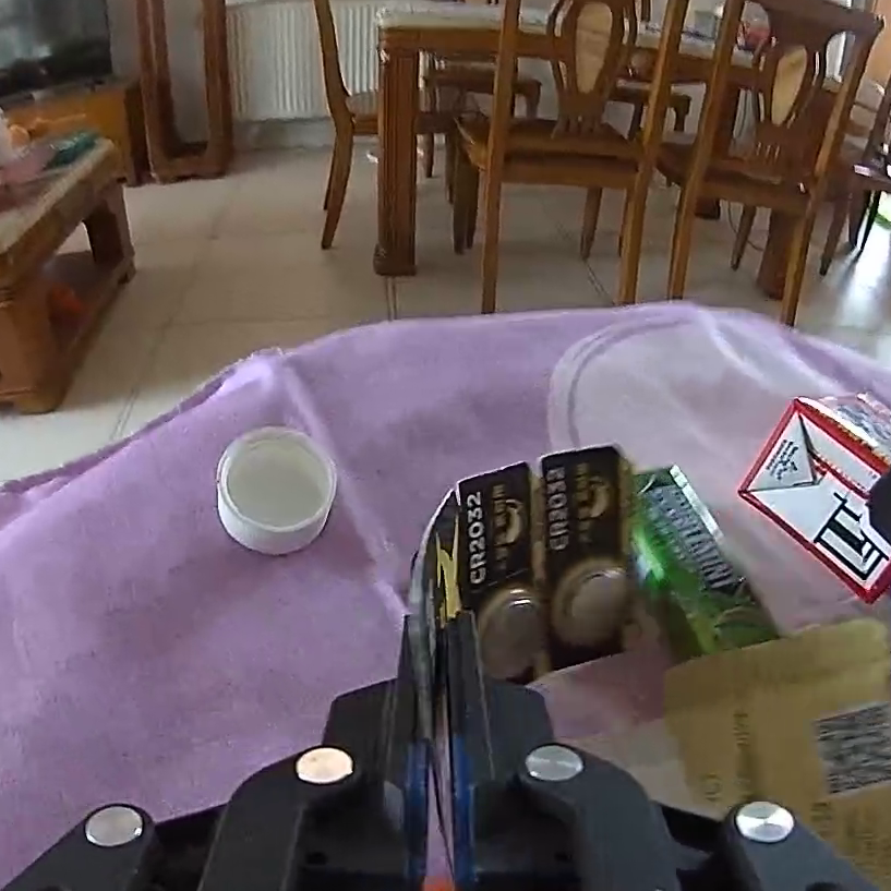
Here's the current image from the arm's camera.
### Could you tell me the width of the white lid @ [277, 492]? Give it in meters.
0.037 m

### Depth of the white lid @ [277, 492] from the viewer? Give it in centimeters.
20.1 cm

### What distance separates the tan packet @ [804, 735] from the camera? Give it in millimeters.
115 mm

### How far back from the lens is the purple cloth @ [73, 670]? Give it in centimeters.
16.2 cm

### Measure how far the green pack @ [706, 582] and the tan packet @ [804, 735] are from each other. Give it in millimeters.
64 mm

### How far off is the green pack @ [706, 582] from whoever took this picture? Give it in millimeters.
174 mm

